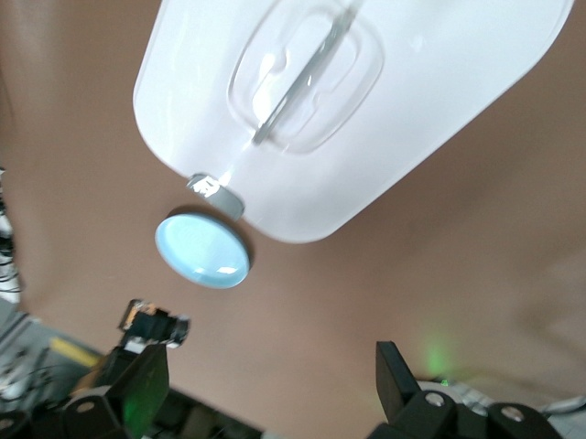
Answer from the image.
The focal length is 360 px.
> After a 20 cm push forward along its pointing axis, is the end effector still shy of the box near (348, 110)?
No
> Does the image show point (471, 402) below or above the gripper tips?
Below
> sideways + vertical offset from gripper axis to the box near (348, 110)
Right 5.5 cm, then up 13.4 cm
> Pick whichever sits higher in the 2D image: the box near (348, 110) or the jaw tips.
The box near (348, 110)
